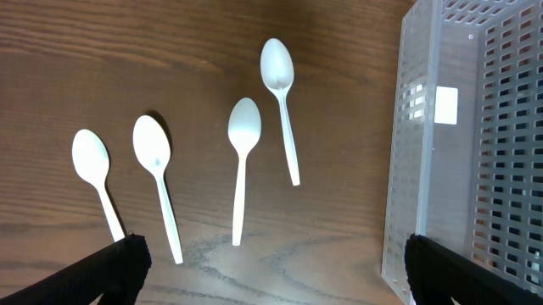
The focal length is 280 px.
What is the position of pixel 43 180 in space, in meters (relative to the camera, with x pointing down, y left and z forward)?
(0.030, 0.257, 0.305)

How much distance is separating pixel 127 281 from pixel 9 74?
359mm

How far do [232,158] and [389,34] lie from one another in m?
0.244

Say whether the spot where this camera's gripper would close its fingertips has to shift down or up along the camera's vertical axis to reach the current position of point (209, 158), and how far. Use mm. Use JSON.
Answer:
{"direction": "up", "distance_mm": 28}

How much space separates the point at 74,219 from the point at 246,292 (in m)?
0.210

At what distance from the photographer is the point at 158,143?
30.6 centimetres

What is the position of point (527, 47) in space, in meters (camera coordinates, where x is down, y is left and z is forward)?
(-0.110, -0.263, 0.283)

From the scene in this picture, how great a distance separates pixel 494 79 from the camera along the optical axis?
0.316m

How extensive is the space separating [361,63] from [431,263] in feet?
0.971

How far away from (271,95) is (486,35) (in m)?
0.274

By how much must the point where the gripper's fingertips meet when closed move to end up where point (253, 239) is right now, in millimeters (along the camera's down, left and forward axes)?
(65, 22, 221)

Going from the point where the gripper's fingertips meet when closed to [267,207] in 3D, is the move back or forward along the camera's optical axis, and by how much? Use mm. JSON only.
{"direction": "forward", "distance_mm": 223}

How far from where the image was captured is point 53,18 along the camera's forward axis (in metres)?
0.312

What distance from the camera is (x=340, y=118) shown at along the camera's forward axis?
12.92 inches

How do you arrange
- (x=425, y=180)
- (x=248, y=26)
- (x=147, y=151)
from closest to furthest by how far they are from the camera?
(x=425, y=180) → (x=147, y=151) → (x=248, y=26)

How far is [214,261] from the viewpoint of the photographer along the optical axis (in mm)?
313

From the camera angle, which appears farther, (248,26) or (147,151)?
(248,26)

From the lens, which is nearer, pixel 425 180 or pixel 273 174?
pixel 425 180

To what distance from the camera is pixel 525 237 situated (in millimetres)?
266

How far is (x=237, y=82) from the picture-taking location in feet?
1.056

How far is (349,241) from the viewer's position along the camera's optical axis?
0.323 meters

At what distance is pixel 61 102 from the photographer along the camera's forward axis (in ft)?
1.013

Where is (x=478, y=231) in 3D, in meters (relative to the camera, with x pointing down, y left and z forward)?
(0.092, -0.240, 0.319)

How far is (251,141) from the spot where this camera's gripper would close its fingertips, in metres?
0.226

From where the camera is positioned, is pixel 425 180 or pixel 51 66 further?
pixel 51 66

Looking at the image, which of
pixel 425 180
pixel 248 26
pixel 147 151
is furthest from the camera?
pixel 248 26

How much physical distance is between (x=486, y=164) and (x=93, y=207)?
0.453 m
